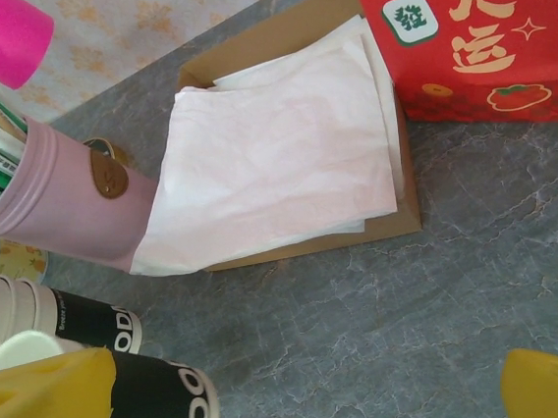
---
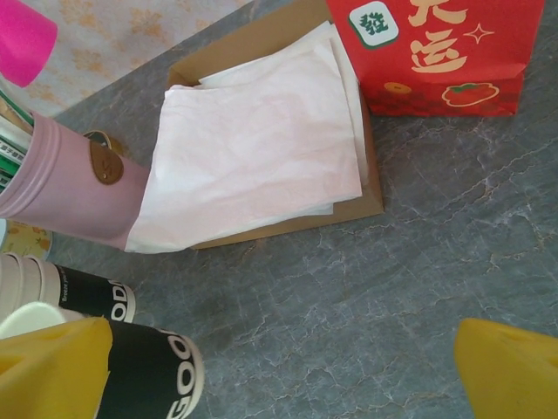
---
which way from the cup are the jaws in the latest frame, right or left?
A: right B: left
A

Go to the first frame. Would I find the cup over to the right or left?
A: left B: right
A

